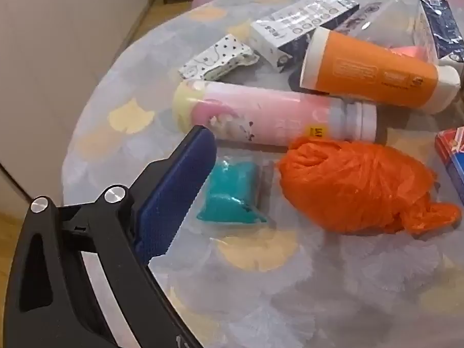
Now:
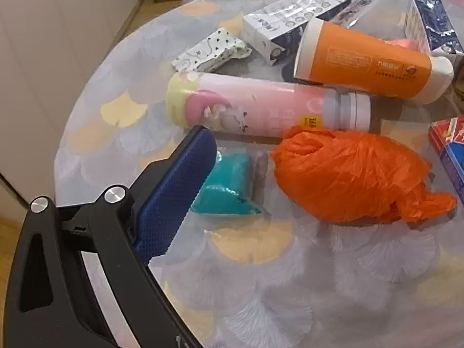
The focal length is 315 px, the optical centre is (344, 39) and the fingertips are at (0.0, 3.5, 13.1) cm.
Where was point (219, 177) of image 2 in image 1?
[225, 186]
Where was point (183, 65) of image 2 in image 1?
[190, 71]
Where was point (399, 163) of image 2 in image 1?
[404, 175]
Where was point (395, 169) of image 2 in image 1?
[400, 181]
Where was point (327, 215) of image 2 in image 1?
[332, 226]
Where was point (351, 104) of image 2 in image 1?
[357, 114]
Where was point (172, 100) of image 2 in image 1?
[179, 109]
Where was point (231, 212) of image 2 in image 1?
[237, 221]
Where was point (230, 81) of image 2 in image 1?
[236, 90]
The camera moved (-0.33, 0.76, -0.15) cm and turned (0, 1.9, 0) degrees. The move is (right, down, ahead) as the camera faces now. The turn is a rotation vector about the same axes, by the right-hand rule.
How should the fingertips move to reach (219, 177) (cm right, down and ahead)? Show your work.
Same point in image 1: (225, 186)
Lens distortion: too large to triangulate
Depth ≈ 19.0 cm
Right of the camera ≈ -8.6 cm
Down from the camera ≈ 9.6 cm
From the fingertips = (right, down, depth) − fingertips = (-8.6, 9.6, 19.0) − (0.0, 3.5, 13.1) = (-8.6, 6.1, 5.9) cm
Between the fingers? no
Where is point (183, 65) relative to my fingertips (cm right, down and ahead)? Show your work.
Same point in image 1: (190, 71)
Lens distortion: too large to triangulate
Depth ≈ 30.6 cm
Right of the camera ≈ -17.3 cm
Down from the camera ≈ 2.8 cm
From the fingertips = (right, down, depth) − fingertips = (-17.3, 2.8, 30.6) − (0.0, 3.5, 13.1) = (-17.3, -0.7, 17.5) cm
Between the fingers? no
